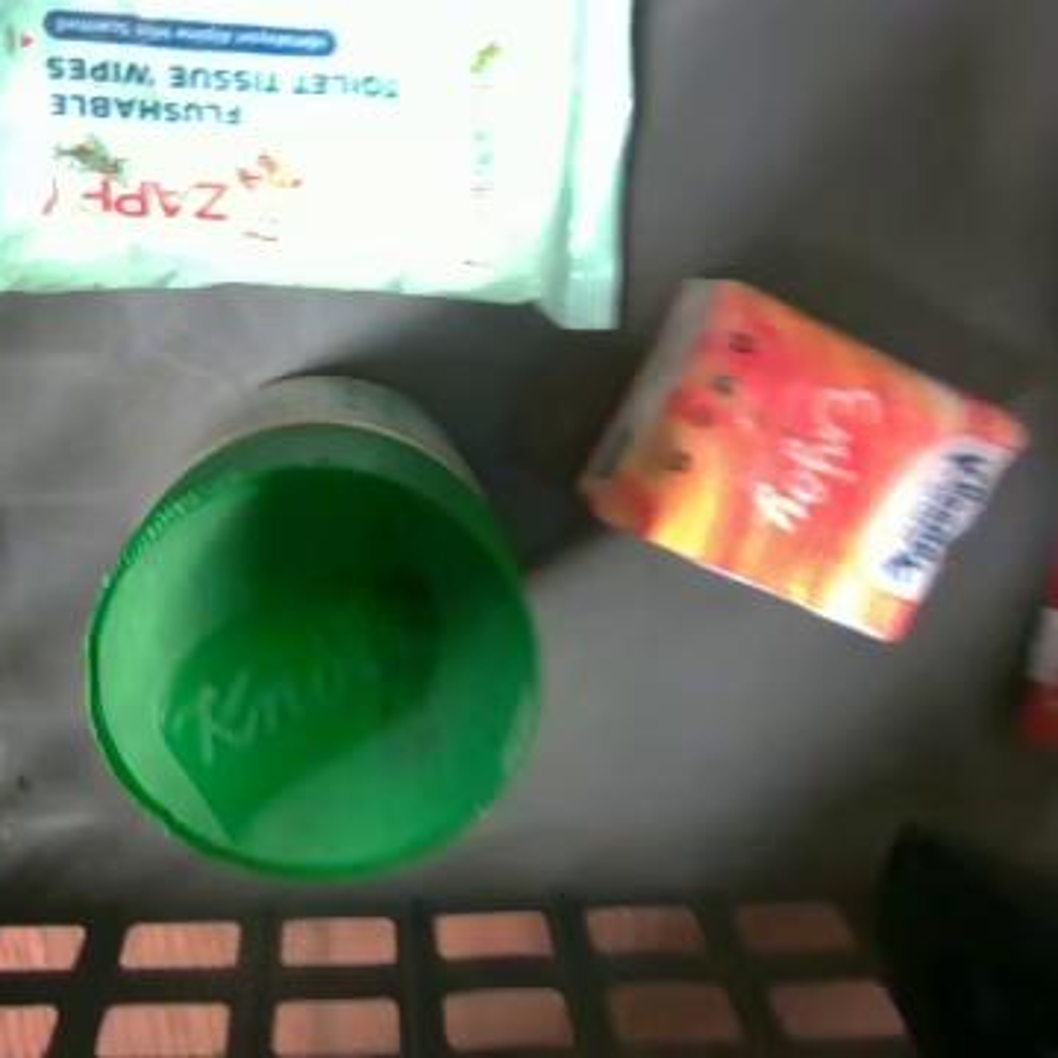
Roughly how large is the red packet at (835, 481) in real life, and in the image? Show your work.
Physical size ≈ 7.3 cm
Opposite edges: (636, 383), (955, 541)
Size in pixels = √((955 - 636)² + (541 - 383)²) = 356 px
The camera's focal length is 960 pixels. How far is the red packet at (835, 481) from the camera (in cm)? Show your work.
Depth = focal length · physical size / size in pixels = 960 · 7.3 / 356 = 19.7 cm
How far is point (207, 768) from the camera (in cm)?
13.4
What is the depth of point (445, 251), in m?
0.181
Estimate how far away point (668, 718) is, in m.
0.236
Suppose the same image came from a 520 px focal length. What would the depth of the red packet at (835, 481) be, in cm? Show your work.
Depth = focal length · physical size / size in pixels = 520 · 7.3 / 356 = 10.7 cm
